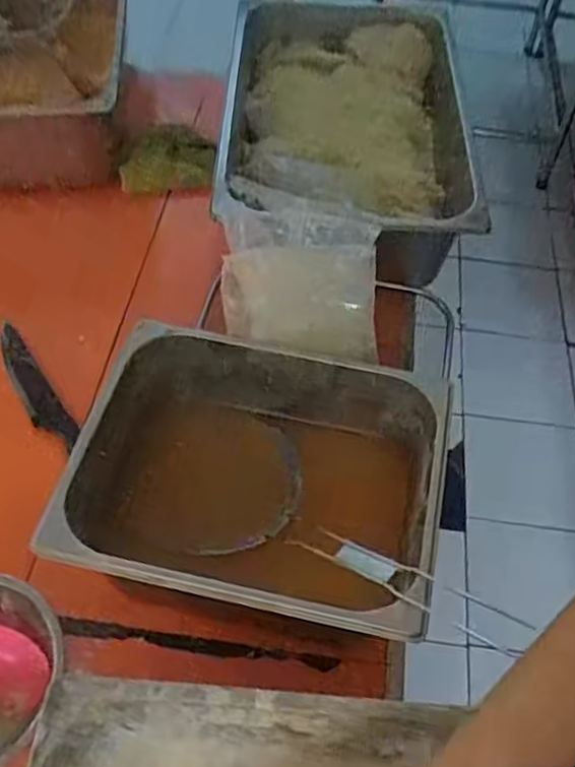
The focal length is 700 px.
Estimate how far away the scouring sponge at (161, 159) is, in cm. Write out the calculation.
Edges: (121, 162), (214, 162)
True span ≈ 13.0 cm
Span in the image = 214 - 121 = 93 px
Depth = focal length * true span / span in the image = 700 * 13.0 / 93 = 97.8 cm
